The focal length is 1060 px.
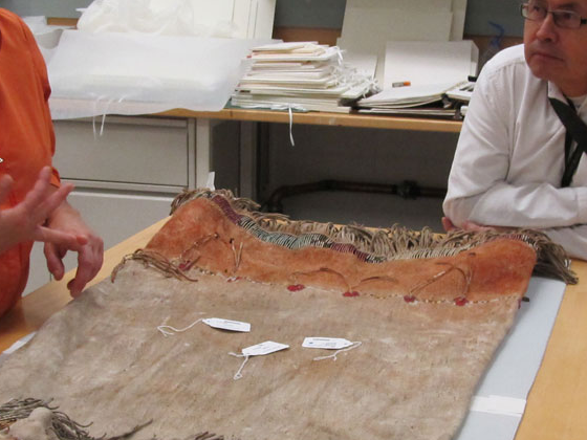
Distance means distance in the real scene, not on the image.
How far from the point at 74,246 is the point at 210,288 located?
226mm

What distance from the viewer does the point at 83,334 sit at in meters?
1.47

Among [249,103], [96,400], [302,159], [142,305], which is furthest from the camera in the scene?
[302,159]

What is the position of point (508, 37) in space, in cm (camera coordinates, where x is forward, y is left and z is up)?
(371, -75, 64)

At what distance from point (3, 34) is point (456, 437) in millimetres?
974

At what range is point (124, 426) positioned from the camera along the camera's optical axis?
1212mm

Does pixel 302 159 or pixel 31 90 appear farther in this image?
pixel 302 159

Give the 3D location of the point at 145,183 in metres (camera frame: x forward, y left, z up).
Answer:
(3.41, 0.48, 0.12)

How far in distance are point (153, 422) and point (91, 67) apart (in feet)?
7.96

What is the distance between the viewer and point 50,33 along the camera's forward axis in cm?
371

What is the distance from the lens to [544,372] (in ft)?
4.72

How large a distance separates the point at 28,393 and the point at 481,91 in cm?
123

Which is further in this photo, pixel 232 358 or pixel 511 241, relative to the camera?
pixel 511 241

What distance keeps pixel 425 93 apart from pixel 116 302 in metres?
1.86

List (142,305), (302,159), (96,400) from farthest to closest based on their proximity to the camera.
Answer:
1. (302,159)
2. (142,305)
3. (96,400)

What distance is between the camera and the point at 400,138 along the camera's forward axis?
12.8 ft

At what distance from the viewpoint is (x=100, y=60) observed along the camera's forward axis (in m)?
3.51

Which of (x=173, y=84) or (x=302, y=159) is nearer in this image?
(x=173, y=84)

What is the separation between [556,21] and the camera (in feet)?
6.74

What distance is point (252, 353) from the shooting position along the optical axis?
1435 millimetres

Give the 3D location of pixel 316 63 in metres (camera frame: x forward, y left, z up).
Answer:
(3.32, -0.07, 0.49)

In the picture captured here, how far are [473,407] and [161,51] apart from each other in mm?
2420

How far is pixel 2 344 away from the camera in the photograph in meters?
1.49
